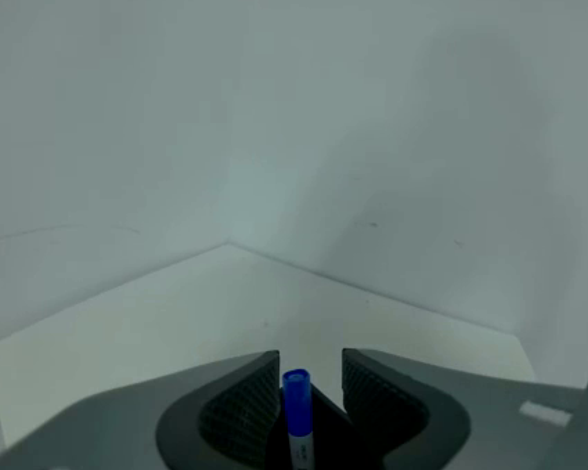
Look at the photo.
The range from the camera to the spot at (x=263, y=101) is 484 millimeters.
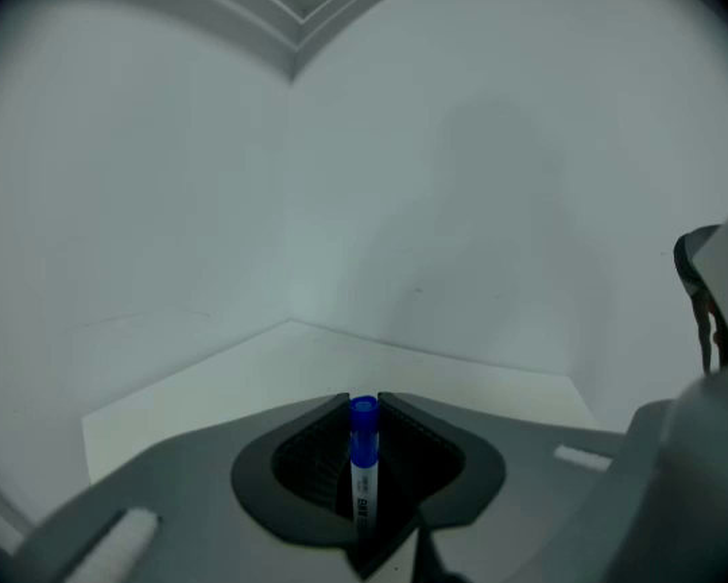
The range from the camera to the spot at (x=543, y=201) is 310 millimeters.
